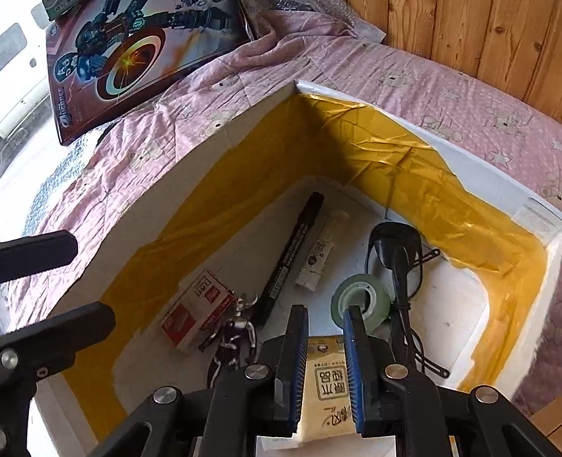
(1) Say the depth of the surface at (490,71). Reply in plain English.
Solution: Looks like 34.7 cm.
(2) 90 cm: is the surface at (215,6) farther than that from the camera? Answer yes or no.
Solution: no
(3) For this image, determine the depth of the yellow tissue pack at (330,398). Reply in plain English.
Solution: Roughly 17.2 cm from the viewpoint.
(4) In this picture, how far from the camera is the surface at (541,79)? Reply in plain English.
Solution: Depth: 27.9 cm.
(5) In this picture, how far from the camera is the surface at (151,290)? Reply in plain English.
Solution: About 22.9 cm from the camera.
(6) Order the surface at (234,189) and the surface at (337,11) by distance to the camera: which is closest? Reply in plain English.
Solution: Going with the surface at (234,189).
(7) From this vantage point, how far off is the surface at (136,230)? Reply in plain English.
Solution: Approximately 19.1 cm.
